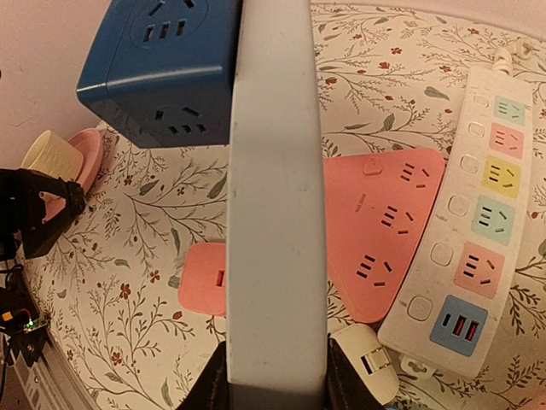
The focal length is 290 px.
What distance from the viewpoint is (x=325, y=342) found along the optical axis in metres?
0.069

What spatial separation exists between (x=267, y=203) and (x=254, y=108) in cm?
2.9

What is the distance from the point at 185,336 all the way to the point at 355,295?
0.160 metres

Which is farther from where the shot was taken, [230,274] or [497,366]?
[497,366]

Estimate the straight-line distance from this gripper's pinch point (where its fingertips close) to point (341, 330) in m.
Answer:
0.116

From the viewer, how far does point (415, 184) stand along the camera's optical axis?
0.208 metres

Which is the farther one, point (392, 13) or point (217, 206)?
point (392, 13)

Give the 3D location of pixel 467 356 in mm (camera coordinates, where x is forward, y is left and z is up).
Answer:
(141, -124, -98)

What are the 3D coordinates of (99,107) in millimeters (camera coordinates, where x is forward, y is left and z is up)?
(90, 65, 36)

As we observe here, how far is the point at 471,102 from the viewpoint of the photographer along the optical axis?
228mm

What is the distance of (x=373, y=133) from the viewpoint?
0.283m

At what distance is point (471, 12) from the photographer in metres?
0.336

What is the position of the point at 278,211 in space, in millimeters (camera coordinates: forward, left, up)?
(75, -1, -2)

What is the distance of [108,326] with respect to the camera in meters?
0.271

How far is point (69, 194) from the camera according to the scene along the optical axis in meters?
0.153

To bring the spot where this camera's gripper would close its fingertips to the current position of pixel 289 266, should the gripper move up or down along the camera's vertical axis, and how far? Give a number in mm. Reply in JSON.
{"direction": "up", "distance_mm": 37}

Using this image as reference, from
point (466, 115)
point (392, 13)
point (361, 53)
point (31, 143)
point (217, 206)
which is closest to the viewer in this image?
point (466, 115)

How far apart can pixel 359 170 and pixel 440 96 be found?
16.6 cm

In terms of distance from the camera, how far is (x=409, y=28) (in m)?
0.354

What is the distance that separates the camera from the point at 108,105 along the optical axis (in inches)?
3.53

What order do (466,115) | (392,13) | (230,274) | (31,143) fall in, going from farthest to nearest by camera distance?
(31,143)
(392,13)
(466,115)
(230,274)

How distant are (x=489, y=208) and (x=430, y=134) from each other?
4.33 inches

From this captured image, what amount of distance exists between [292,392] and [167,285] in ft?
0.785

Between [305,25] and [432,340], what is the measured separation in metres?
0.188

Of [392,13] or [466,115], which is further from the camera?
[392,13]

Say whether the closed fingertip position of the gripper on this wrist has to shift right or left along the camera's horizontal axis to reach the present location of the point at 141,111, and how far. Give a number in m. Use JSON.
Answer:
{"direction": "left", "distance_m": 0.050}

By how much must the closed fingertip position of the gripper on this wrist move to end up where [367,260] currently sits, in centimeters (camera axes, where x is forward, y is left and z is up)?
(9.9, -6.3, 1.3)
